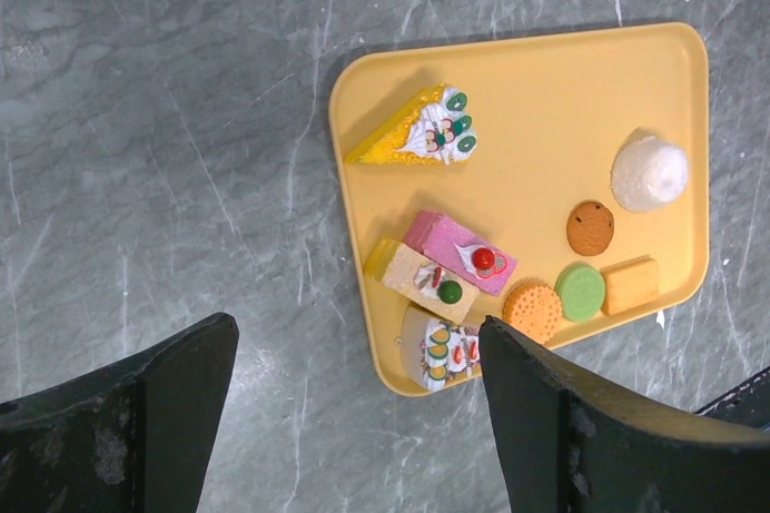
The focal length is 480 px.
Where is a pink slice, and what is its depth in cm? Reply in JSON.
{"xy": [450, 247], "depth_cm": 29.2}
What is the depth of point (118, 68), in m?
0.247
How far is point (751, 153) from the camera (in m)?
0.423
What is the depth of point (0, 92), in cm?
23.2
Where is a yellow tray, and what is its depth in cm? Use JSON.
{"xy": [527, 75], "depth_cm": 32.9}
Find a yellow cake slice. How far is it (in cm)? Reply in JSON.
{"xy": [410, 130], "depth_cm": 26.9}
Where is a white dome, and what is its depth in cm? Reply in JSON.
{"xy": [649, 174], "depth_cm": 35.0}
